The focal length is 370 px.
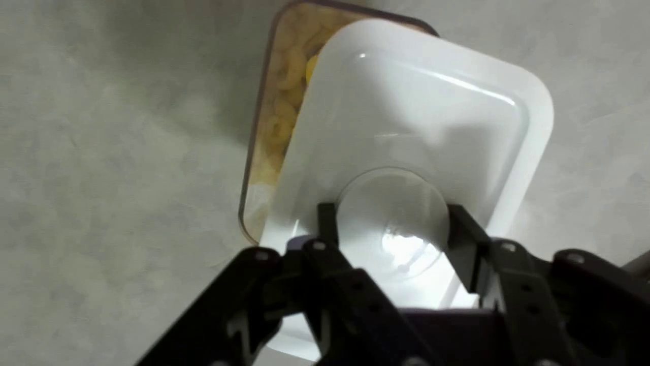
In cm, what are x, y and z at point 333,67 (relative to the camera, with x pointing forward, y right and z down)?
(15.9, 0.3, -5.0)

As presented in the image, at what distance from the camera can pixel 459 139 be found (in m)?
0.17

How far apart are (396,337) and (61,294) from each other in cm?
52.6

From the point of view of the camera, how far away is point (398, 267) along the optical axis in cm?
17.3

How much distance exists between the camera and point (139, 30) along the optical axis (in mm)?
378

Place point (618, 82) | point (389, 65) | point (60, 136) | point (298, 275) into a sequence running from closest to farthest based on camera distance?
point (298, 275) < point (389, 65) < point (618, 82) < point (60, 136)

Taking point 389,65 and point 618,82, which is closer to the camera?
point 389,65

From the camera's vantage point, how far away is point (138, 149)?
40.8 centimetres

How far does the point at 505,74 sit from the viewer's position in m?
0.16

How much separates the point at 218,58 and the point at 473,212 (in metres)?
0.30

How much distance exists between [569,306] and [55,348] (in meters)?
0.59

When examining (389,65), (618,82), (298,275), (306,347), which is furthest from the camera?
(618,82)

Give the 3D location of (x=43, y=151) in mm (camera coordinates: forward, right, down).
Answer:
(420, -319, -37)

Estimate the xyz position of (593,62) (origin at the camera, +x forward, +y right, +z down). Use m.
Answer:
(0.343, 0.245, -0.112)

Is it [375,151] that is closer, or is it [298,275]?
[298,275]

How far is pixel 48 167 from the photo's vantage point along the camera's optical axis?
1.390 feet

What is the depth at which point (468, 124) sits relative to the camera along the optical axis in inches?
6.60

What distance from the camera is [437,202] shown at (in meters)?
0.17

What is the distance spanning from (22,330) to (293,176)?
52.4 cm

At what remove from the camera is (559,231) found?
38.3 cm

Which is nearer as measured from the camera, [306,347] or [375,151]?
[375,151]

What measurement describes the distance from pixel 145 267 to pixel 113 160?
0.425 feet

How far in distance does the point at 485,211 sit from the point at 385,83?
0.256 ft
